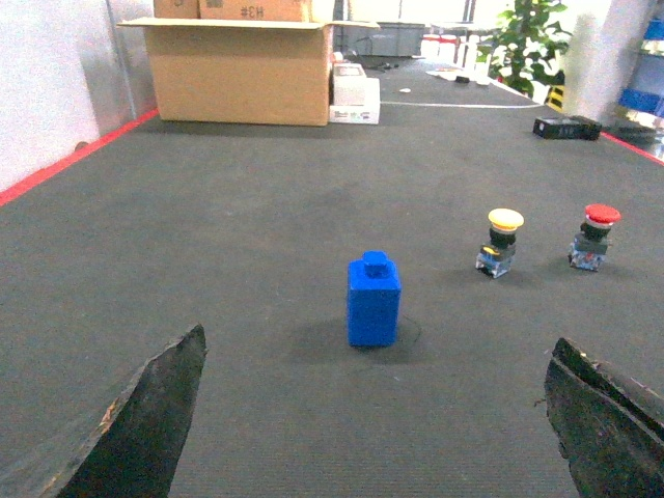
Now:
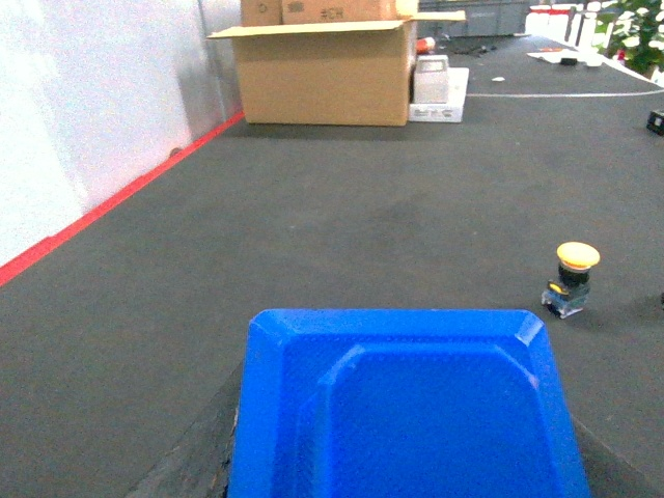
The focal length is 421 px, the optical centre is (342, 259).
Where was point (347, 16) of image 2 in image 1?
[267, 15]
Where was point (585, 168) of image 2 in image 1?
[491, 162]
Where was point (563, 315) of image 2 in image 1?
[496, 276]
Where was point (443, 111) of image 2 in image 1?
[361, 113]
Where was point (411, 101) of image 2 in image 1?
[331, 103]
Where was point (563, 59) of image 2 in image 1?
[458, 77]
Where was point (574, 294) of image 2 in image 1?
[504, 254]
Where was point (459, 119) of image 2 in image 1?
[376, 121]
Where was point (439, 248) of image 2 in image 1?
[377, 227]
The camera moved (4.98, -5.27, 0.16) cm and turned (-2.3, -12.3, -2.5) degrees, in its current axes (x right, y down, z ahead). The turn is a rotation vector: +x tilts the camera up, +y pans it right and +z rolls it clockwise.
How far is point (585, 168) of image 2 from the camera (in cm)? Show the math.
Match in image 1: (491, 162)
Lens distortion: small
Without the rotation = (491, 162) rotated by (2.3, 12.3, 2.5) degrees = (610, 142)
Shift in y = 142 - 168 = -26 px
Pixels from centre = 142 - 259 = -117 px
Depth = (focal length * move down - pixels from centre * move ahead) / shift = (421 * (-5.27) - (-117) * 0.16) / (-26) = (-2218.67 - (-18.72)) / (-26) = -2199.95 / (-26) = 84.6 cm
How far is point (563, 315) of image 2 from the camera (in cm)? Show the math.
Match in image 1: (496, 276)
Lens distortion: small
Without the rotation = (496, 276) rotated by (2.3, 12.3, 2.5) degrees = (608, 270)
Shift in x = 608 - 563 = 45 px
Pixels from centre = 608 - 342 = 266 px
Depth = (focal length * move right - pixels from centre * move ahead) / shift = (421 * 4.98 - 266 * 0.16) / 45 = (2096.58 - 42.56) / 45 = 2054.02 / 45 = 45.6 cm
